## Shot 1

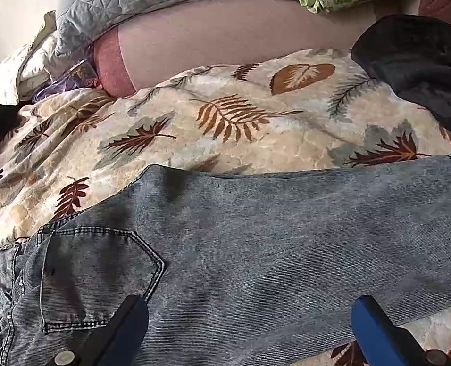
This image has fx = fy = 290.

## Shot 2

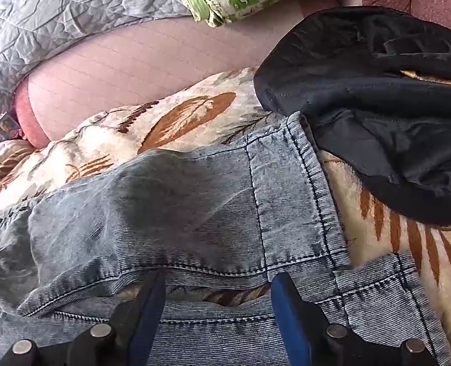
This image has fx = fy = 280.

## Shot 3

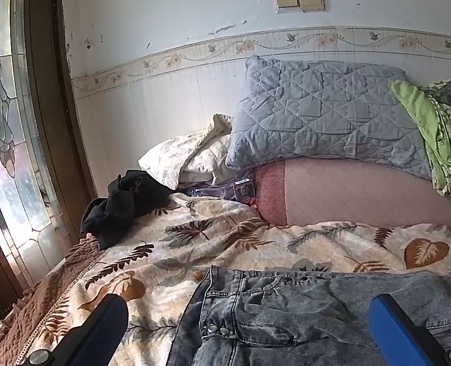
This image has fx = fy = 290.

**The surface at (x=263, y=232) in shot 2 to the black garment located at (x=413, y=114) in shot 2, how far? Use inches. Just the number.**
8

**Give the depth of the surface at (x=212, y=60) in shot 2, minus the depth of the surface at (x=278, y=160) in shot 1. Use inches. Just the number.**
6

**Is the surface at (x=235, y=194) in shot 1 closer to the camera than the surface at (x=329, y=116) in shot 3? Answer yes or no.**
yes

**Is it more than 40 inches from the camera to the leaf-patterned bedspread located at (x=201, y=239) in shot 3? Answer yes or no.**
no

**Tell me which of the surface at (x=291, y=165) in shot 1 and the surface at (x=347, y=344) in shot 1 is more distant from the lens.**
surface at (x=291, y=165) in shot 1

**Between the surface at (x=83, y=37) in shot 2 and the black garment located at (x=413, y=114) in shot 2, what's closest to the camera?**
black garment located at (x=413, y=114) in shot 2

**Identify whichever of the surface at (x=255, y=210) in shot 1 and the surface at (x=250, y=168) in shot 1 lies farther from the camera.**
surface at (x=250, y=168) in shot 1

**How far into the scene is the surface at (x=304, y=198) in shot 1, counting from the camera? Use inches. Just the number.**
11

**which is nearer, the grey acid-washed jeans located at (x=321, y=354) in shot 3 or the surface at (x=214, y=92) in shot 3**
grey acid-washed jeans located at (x=321, y=354) in shot 3

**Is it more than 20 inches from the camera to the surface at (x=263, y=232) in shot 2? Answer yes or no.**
no

